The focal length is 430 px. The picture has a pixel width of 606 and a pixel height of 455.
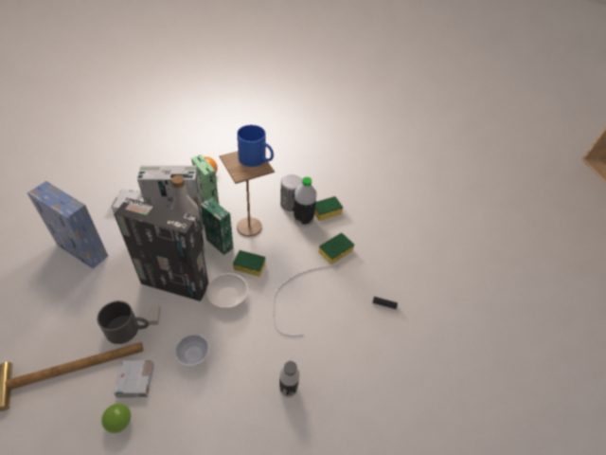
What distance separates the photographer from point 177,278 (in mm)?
1159

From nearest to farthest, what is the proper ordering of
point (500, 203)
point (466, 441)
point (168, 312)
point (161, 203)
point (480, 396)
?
point (466, 441)
point (480, 396)
point (168, 312)
point (161, 203)
point (500, 203)

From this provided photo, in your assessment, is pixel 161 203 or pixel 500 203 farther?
pixel 500 203

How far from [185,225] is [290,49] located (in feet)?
5.05

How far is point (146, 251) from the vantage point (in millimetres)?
1105

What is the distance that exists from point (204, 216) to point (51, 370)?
0.54m

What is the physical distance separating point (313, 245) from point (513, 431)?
28.72 inches

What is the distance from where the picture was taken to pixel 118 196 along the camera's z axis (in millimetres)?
1432

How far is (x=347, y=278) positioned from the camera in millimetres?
1306

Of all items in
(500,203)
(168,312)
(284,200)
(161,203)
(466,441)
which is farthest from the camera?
(500,203)

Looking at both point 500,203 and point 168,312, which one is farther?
point 500,203

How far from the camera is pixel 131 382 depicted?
1.03 metres

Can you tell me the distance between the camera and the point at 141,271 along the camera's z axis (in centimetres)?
118.9

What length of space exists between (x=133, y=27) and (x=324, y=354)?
2.04m

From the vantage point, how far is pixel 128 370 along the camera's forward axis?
3.448 ft

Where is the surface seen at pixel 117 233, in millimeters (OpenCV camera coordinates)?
(-585, 19, 1362)

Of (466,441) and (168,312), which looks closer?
(466,441)

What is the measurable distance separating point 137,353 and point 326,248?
23.72 inches

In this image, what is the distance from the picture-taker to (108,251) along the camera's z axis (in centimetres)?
131.4

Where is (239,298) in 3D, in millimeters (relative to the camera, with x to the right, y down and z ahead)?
(-182, 201, 1229)

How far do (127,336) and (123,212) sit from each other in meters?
0.33

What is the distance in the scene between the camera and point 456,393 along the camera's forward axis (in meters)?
1.09

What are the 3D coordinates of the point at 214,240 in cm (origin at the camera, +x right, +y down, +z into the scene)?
(-27.1, 3.9, 132.0)
